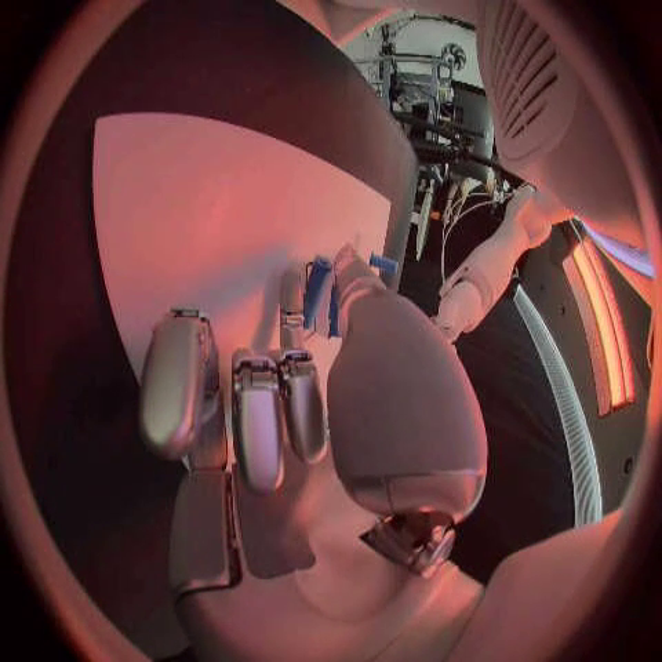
Give me the depth of the surface at (353, 149).

roughly 16.2 cm

Give me the depth of the surface at (217, 248).

roughly 8.4 cm

Give me the depth of the surface at (319, 359).

roughly 22.4 cm

Give me the depth of the surface at (461, 304).

roughly 34.4 cm

Give me the depth of the surface at (272, 345).

roughly 14.4 cm

Give me the depth of the surface at (261, 315).

roughly 12.5 cm

